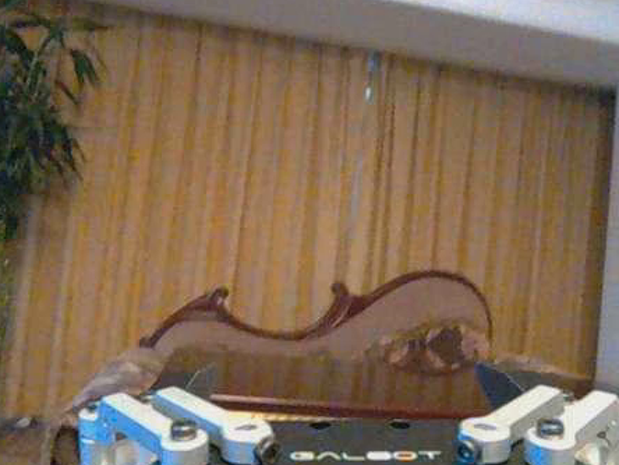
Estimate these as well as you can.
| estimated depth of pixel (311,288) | 314.2 centimeters |
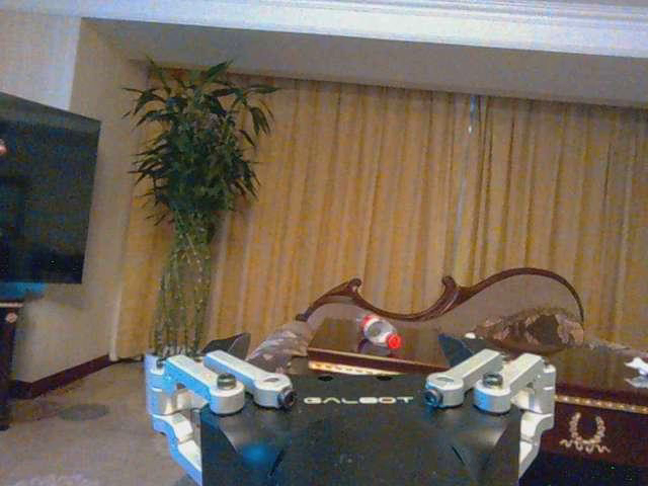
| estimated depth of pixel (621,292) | 283.5 centimeters |
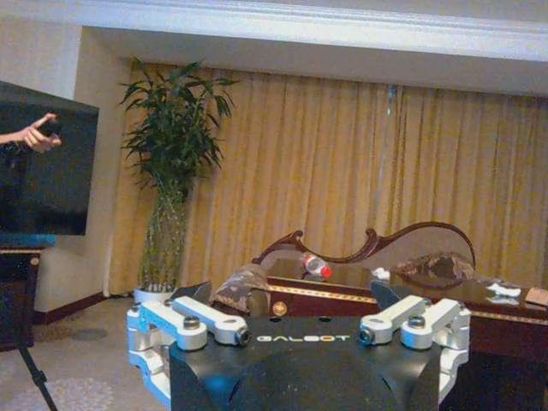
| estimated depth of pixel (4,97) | 199.3 centimeters |
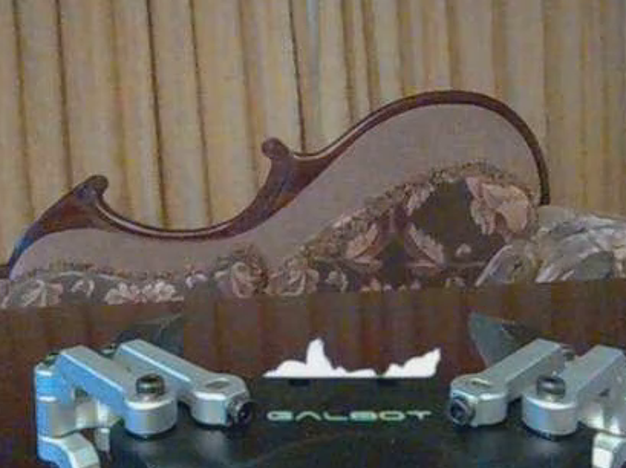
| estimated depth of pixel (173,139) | 230.7 centimeters |
